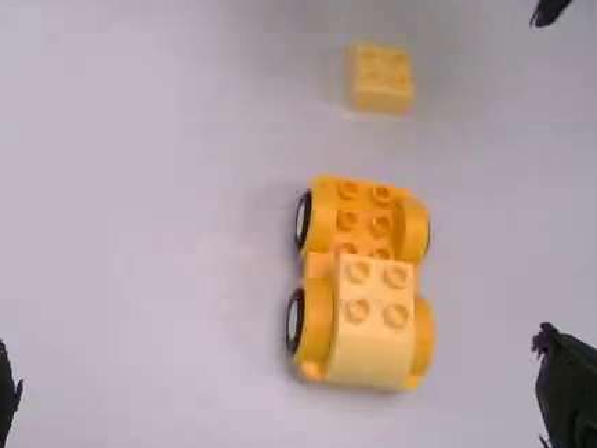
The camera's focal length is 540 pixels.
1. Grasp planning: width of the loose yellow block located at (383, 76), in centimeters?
3.7
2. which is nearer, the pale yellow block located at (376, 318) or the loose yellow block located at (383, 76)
pale yellow block
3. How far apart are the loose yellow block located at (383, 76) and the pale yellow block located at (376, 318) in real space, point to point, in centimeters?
14.8
